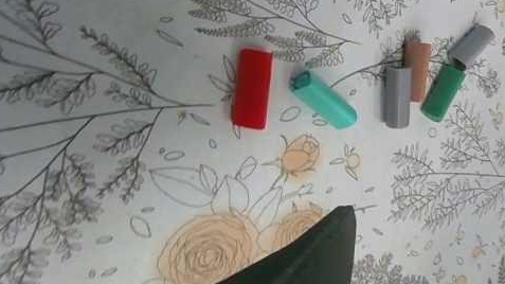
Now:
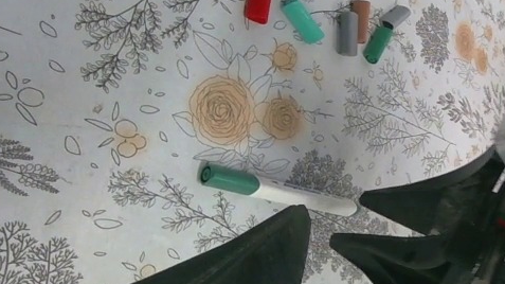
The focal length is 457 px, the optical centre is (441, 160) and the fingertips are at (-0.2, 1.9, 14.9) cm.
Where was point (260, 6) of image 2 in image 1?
[254, 105]
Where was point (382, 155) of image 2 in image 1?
[445, 227]
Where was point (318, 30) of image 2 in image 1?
[345, 110]
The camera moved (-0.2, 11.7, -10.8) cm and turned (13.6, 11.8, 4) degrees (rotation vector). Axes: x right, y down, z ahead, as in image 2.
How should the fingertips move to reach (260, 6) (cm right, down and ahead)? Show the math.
Same point in image 1: (254, 105)
Lens distortion: small
With the camera's turn undone = (254, 105) rotated by (-13.6, -11.8, -4) degrees = (131, 233)
Shift in y = 233 − 6 = 227 px
Pixels from centre = 233 − 160 = 73 px
Depth = (focal length × move down − pixels from centre × move ahead) / shift = (457 × 11.7 − 73 × (-10.8)) / 227 = (5346.9 − (-788.4)) / 227 = 6135.3 / 227 = 27.0 cm
Right of the camera = (x − centre x) × depth / focal length = (260 − 441) × 27.0 / 457 = -10.7 cm
Down from the camera = (y − centre y) × depth / focal length = (6 − 160) × 27.0 / 457 = -9.1 cm
Offset = (right, down, depth) − fingertips = (-10.7, -9.1, 27.0) − (-0.2, 1.9, 14.9) = (-10.5, -11.0, 12.1) cm
Between the fingers? no
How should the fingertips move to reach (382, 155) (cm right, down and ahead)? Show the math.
Same point in image 1: (445, 227)
Lens distortion: small
With the camera's turn undone = (445, 227) rotated by (-13.6, -11.8, -4) degrees = (356, 350)
Shift in y = 350 − 155 = 195 px
Pixels from centre = 350 − 160 = 190 px
Depth = (focal length × move down − pixels from centre × move ahead) / shift = (457 × 11.7 − 190 × (-10.8)) / 195 = (5346.9 − (-2052)) / 195 = 7398.9 / 195 = 37.9 cm
Right of the camera = (x − centre x) × depth / focal length = (382 − 441) × 37.9 / 457 = -4.9 cm
Down from the camera = (y − centre y) × depth / focal length = (155 − 160) × 37.9 / 457 = -0.4 cm
Offset = (right, down, depth) − fingertips = (-4.9, -0.4, 37.9) − (-0.2, 1.9, 14.9) = (-4.7, -2.3, 23.0) cm
Between the fingers? no
